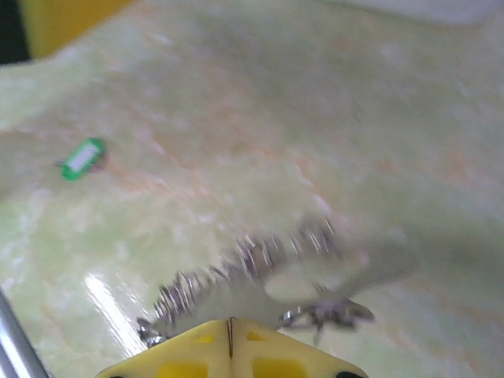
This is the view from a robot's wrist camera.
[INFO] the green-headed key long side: 50 mm
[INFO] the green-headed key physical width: 24 mm
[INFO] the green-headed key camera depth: 325 mm
